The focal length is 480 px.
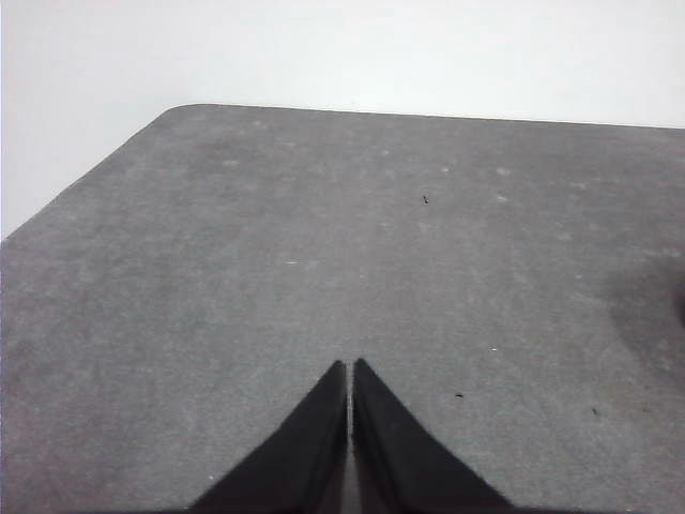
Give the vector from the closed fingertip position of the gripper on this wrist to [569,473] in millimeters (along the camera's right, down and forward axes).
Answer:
(103, 73, 109)

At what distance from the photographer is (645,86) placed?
661 mm

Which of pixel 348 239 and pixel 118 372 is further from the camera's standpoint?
pixel 348 239

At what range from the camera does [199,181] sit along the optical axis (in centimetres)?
48.2

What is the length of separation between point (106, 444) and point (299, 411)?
185 mm

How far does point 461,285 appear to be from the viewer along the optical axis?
0.355m

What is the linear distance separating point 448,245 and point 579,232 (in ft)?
0.403

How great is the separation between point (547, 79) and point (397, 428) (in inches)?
26.91

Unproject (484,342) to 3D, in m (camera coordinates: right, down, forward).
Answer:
(0.084, 0.053, 0.306)

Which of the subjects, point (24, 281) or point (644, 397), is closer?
point (644, 397)

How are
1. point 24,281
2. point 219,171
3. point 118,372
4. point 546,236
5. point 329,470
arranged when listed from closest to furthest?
point 329,470
point 118,372
point 24,281
point 546,236
point 219,171

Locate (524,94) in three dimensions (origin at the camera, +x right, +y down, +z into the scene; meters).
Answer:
(0.239, -0.224, 0.670)

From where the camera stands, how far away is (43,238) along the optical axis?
38.3cm

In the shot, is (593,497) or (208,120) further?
(208,120)

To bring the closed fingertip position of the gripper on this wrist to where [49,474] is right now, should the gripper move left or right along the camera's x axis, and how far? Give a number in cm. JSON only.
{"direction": "left", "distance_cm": 13.7}

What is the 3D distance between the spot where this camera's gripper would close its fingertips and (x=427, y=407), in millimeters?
152

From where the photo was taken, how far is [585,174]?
53.9 centimetres

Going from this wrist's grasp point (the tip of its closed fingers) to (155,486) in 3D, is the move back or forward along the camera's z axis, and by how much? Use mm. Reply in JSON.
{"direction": "forward", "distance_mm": 94}

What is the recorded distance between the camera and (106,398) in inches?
10.09

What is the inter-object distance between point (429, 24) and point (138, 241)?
0.463 meters

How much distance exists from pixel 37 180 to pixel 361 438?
0.829 metres

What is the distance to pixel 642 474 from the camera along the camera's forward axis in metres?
0.232

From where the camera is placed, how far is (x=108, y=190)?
456 mm

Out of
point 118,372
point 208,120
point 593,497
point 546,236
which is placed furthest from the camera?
point 208,120

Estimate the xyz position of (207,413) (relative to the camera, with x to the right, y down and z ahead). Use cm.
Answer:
(-7.4, 8.0, 25.1)

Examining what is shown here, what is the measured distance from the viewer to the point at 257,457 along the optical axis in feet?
0.260

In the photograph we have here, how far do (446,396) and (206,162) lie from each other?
0.375m
